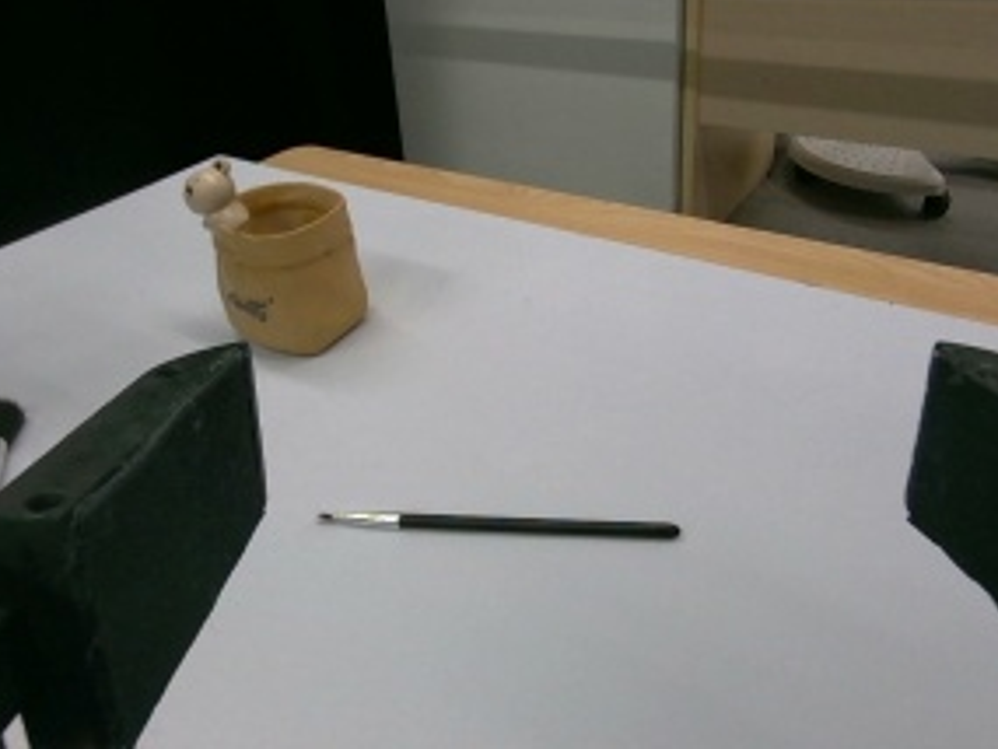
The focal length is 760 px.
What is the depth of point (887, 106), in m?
1.36
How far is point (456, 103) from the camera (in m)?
1.73
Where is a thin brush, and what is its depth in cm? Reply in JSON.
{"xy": [499, 526], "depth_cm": 30.9}
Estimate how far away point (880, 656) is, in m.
0.25
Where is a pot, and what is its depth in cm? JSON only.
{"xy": [285, 264], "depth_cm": 39.8}
